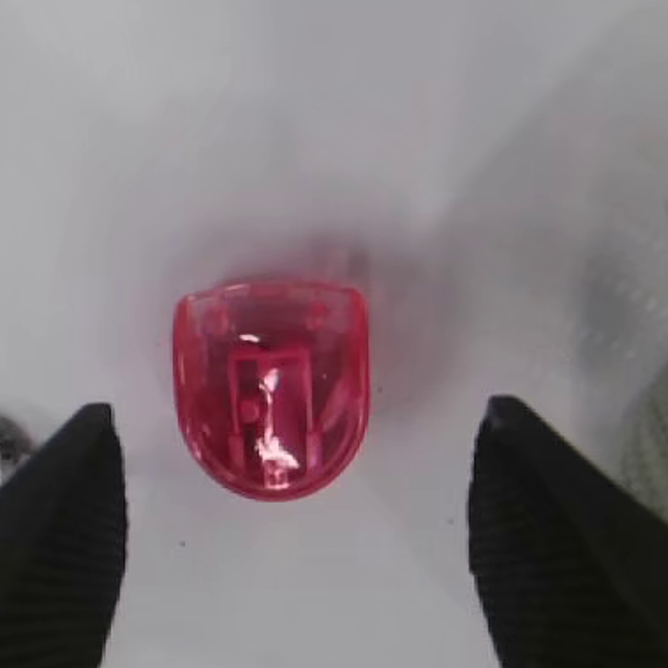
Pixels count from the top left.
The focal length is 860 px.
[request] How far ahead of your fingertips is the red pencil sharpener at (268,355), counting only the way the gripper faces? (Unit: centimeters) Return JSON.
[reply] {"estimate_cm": 3.7}
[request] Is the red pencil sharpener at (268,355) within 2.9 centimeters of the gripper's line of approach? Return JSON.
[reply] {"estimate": true}
